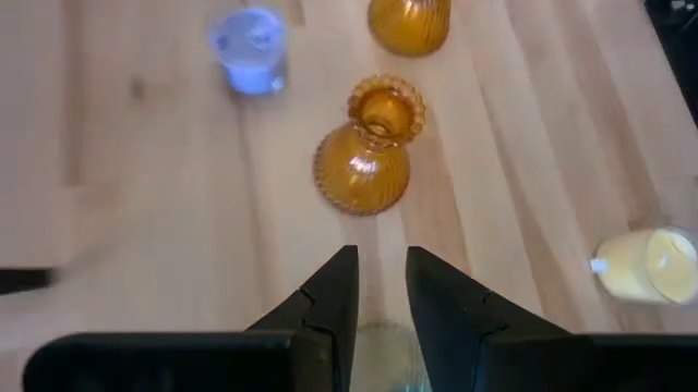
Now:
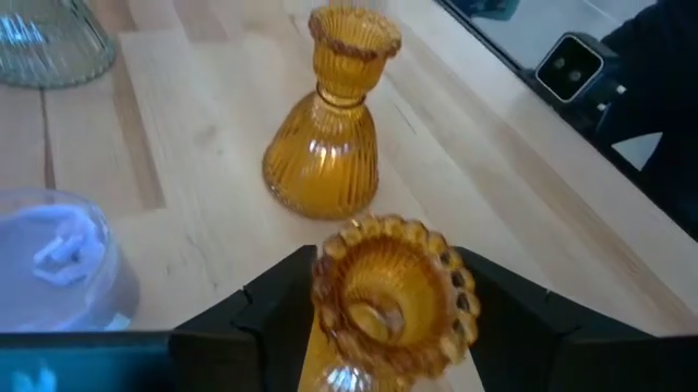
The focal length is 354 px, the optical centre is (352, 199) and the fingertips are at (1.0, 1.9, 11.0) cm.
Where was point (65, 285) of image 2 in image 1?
[262, 51]
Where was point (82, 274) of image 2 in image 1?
[270, 48]
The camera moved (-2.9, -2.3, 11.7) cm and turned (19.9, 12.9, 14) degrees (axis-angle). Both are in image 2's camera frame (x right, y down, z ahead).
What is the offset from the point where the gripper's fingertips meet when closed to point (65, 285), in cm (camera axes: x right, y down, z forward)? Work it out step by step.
Same point in image 1: (262, 51)
Lens distortion: small
With the camera's turn undone = (262, 51) rotated by (-19.9, -12.9, -14) degrees = (160, 210)
Disparity in x = 160 - 65 = 95 px
Pixels from centre = 160 - 352 = -192 px
Depth = (focal length * move right - pixels from centre * move ahead) / disparity = (354 * (-2.9) - (-192) * 11.7) / 95 = (-1026.6 - (-2246.4)) / 95 = 1219.8 / 95 = 12.8 cm
Right of the camera ≈ -10.5 cm
Down from the camera ≈ 3.2 cm
From the fingertips = (right, down, depth) - fingertips = (-10.5, 3.2, 12.8) - (1.0, 1.9, 11.0) = (-11.5, 1.3, 1.8) cm
If I closed now, would that point be between the fingertips? no
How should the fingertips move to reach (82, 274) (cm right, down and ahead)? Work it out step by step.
Same point in image 1: (270, 48)
Lens distortion: small
With the camera's turn undone = (270, 48) rotated by (-19.9, -12.9, -14) degrees = (169, 205)
Disparity in x = 169 - 82 = 87 px
Pixels from centre = 169 - 352 = -183 px
Depth = (focal length * move right - pixels from centre * move ahead) / disparity = (354 * (-2.9) - (-183) * 11.7) / 87 = (-1026.6 - (-2141.1)) / 87 = 1114.5 / 87 = 12.8 cm
Right of the camera ≈ -9.9 cm
Down from the camera ≈ 2.8 cm
From the fingertips = (right, down, depth) - fingertips = (-9.9, 2.8, 12.8) - (1.0, 1.9, 11.0) = (-10.9, 0.9, 1.8) cm
If I closed now, would that point be between the fingertips? no
